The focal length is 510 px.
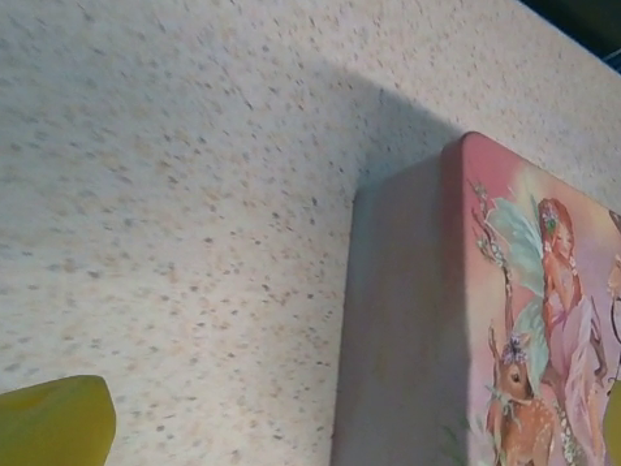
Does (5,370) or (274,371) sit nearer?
(5,370)

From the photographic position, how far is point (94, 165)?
22.0cm

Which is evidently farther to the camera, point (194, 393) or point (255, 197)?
point (255, 197)

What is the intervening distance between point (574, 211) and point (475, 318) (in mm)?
115

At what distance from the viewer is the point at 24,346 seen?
0.191 metres

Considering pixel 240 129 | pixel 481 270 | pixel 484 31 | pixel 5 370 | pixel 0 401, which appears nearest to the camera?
pixel 0 401

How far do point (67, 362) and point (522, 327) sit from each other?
185mm

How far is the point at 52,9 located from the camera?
0.226 m

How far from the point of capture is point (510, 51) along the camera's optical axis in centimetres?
44.8

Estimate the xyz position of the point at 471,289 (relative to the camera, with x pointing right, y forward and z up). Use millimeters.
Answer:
(66, 203, -23)

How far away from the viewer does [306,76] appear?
0.300 meters

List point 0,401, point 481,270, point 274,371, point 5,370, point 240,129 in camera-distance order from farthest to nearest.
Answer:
point 240,129, point 274,371, point 481,270, point 5,370, point 0,401

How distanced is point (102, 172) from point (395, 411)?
0.161 meters

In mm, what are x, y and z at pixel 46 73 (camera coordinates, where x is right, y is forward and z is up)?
(-111, 218, 67)

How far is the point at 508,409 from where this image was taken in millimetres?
198

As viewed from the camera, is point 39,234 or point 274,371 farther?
point 274,371

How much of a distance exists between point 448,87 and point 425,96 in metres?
0.033

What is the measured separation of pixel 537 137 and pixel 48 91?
380 millimetres

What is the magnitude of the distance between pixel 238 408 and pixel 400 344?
0.077 metres

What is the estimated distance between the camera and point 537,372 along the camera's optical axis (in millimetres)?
214

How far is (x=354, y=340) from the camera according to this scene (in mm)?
256

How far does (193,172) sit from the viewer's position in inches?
9.62

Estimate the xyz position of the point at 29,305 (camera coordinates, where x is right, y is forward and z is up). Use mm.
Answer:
(-103, 195, -27)
